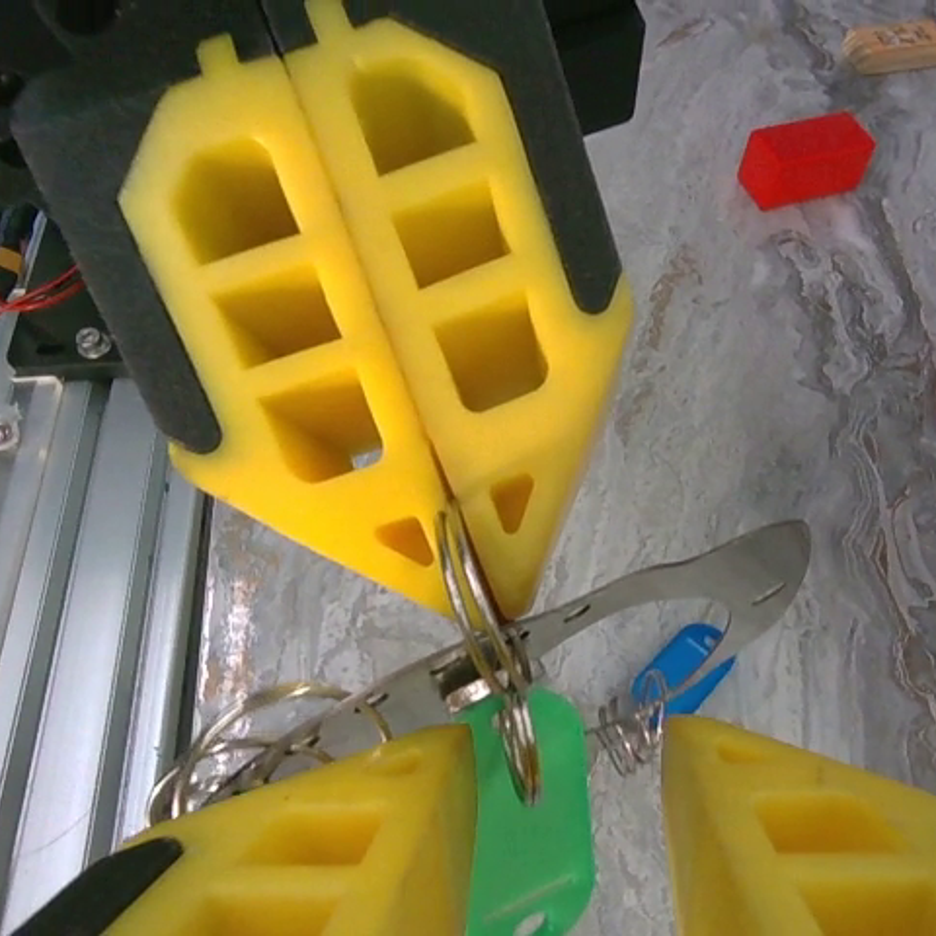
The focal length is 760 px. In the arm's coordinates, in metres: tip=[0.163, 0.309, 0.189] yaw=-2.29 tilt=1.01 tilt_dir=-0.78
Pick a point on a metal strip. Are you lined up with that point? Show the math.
Metal strip: pixel (80, 745)
Spot straight below the gripper: (520, 877)
Error right in the image ≈ -0.145 m
Error up in the image ≈ 0.040 m
Image right, in the arm's axes = (cos(yaw), sin(yaw)) = (cos(-2.29), sin(-2.29)) = (-0.659, -0.752)
Image up, in the arm's axes = (-sin(yaw), cos(yaw)) = (0.752, -0.659)
Move = error right × image right + error up × image up = -0.145 × (-0.659, -0.752) + 0.040 × (0.752, -0.659) = (0.126, 0.083) m
New position = tip + move = (0.163, 0.309) + (0.126, 0.083) = (0.289, 0.392) m
Distance to move = √(0.126² + 0.083²) = 0.151 m
Lined up (within 0.02 m)? 0.151 ≥ 0.02, so no
